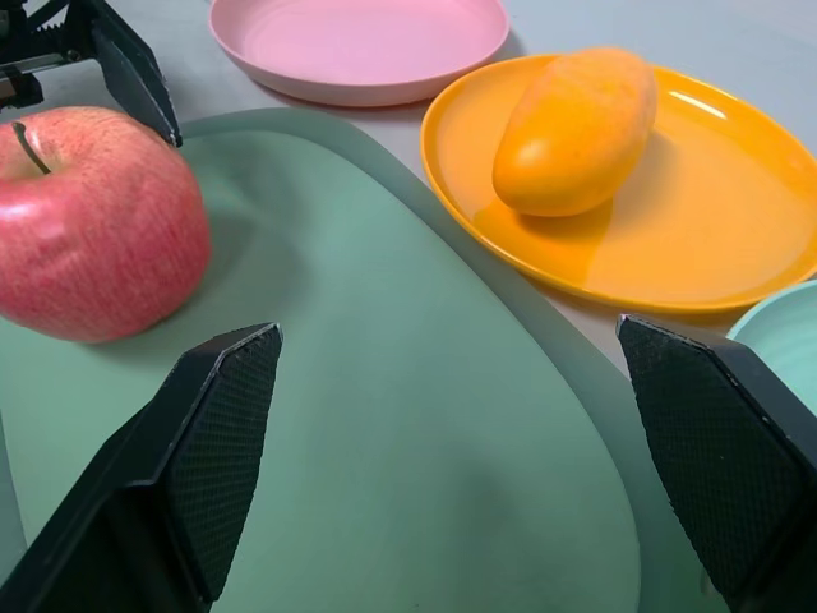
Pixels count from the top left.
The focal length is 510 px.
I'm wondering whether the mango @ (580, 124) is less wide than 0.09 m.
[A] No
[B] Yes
[B] Yes

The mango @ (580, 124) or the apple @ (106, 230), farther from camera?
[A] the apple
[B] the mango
[B] the mango

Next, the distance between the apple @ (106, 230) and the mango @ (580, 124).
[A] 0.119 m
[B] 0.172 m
[B] 0.172 m

